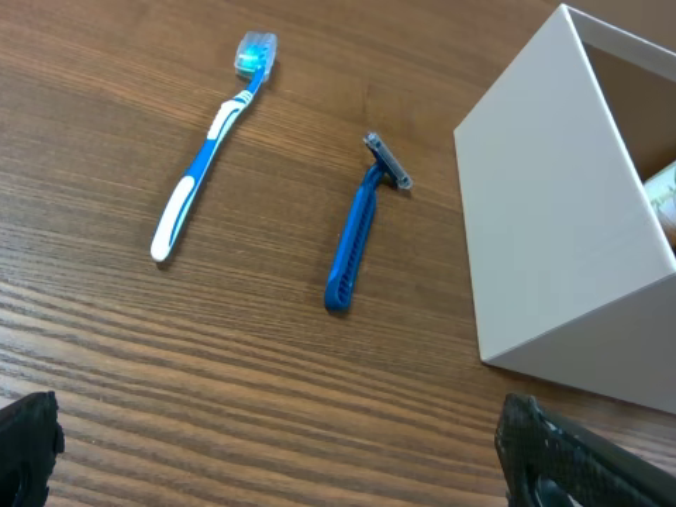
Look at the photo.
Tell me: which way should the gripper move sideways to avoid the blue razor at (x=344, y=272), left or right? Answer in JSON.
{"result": "left"}
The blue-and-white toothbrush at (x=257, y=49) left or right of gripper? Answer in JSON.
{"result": "left"}
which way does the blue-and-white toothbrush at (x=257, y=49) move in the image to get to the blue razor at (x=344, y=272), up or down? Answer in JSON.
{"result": "down"}
